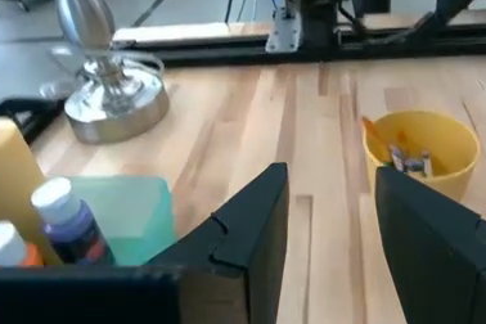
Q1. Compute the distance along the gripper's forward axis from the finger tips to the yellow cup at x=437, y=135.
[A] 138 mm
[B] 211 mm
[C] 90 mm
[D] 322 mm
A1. [B]

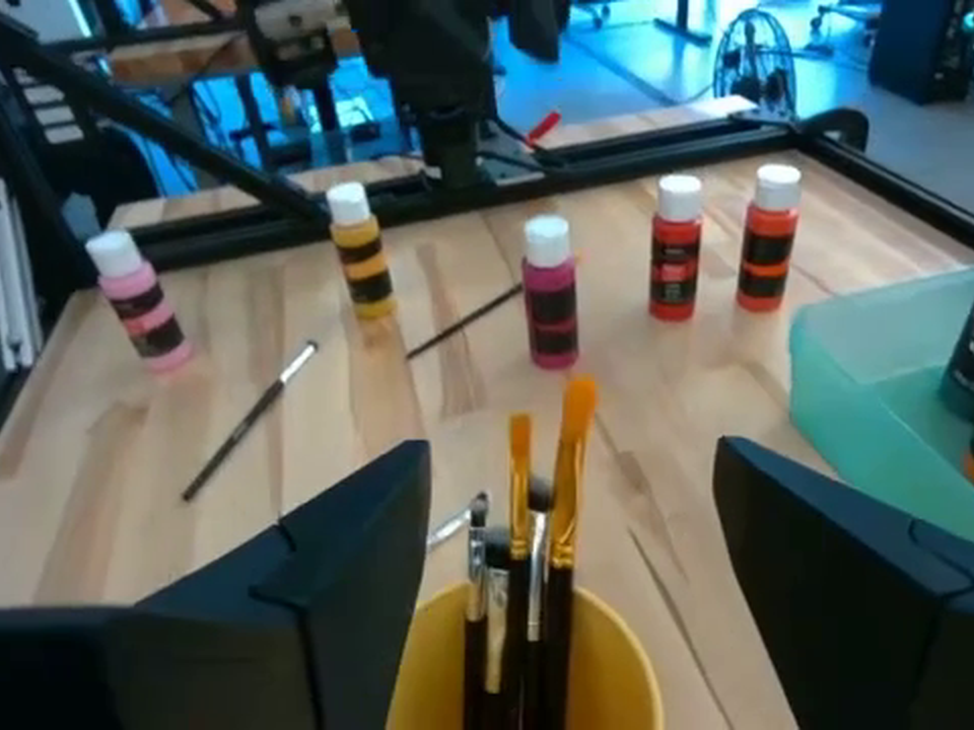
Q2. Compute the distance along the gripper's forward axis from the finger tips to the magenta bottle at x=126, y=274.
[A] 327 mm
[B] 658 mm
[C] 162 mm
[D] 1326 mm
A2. [A]

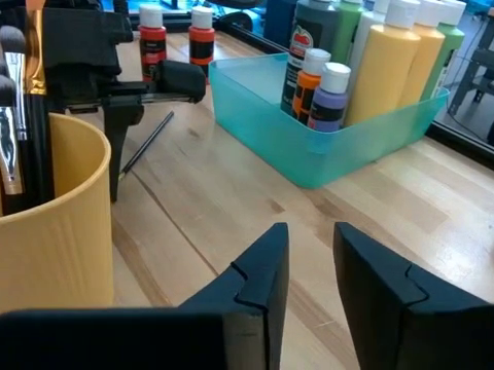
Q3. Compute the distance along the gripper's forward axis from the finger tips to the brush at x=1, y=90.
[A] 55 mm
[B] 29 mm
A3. [A]

